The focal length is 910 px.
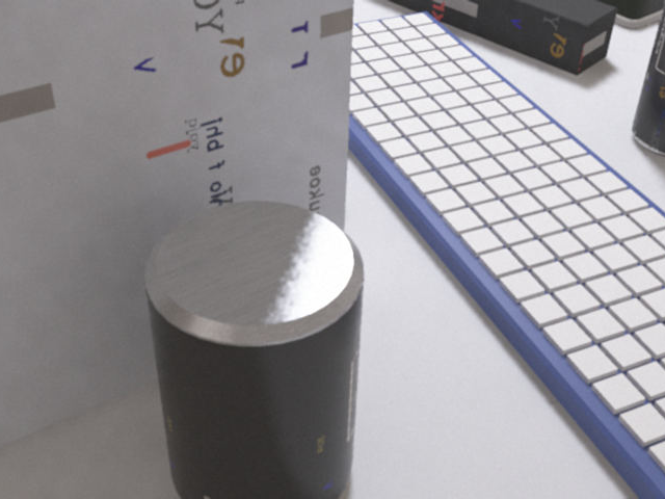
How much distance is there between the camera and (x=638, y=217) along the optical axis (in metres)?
0.491

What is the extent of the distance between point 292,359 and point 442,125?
0.302 m

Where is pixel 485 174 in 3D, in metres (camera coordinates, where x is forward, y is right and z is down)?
(0.520, 0.088, -0.043)

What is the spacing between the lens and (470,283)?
458 millimetres

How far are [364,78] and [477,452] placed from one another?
0.978ft

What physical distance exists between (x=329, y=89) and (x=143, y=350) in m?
0.138

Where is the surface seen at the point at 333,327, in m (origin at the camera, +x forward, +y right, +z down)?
(0.294, 0.000, 0.025)

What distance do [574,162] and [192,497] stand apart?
304 millimetres

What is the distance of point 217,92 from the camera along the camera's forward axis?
34.6cm

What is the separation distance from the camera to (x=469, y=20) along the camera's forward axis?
0.694 meters

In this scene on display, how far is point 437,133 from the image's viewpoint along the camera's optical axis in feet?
1.815

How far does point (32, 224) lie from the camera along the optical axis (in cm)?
33.2

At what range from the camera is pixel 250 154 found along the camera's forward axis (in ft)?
1.219

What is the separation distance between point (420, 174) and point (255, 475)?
24.5 centimetres

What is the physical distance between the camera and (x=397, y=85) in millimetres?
599

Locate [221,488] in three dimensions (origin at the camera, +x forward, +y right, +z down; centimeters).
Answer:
(33.2, -4.0, 8.6)

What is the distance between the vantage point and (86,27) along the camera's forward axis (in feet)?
0.992

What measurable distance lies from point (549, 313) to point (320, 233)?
0.156 meters
